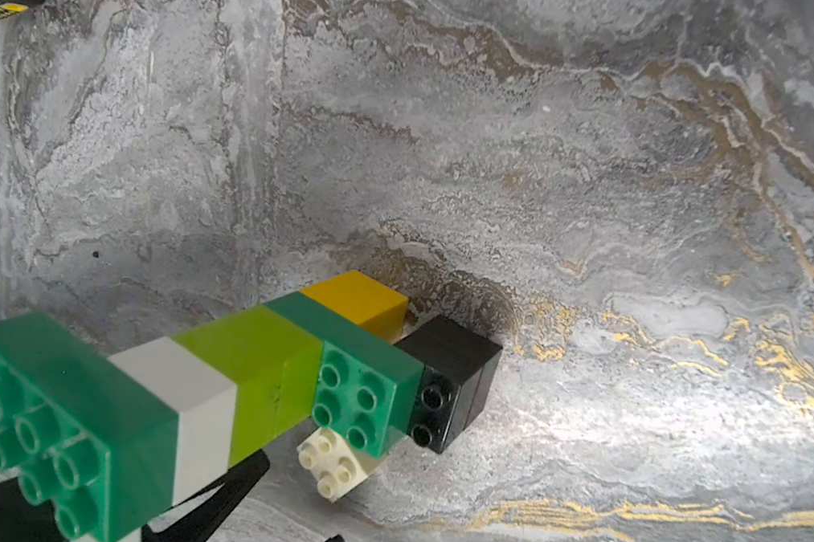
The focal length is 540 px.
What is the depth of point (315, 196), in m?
0.25
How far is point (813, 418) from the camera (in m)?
0.18
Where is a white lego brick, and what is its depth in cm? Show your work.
Position in the image: (162, 364)
Opposite edges: (158, 339), (218, 476)
Apparent size = sqrt((218 - 158)^2 + (476 - 339)^2) = 150 px
Actual size ≈ 4.4 cm
Distance = focal length * actual size / apparent size = 540 * 4.4 / 150 = 15.8 cm
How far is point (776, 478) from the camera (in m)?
0.19
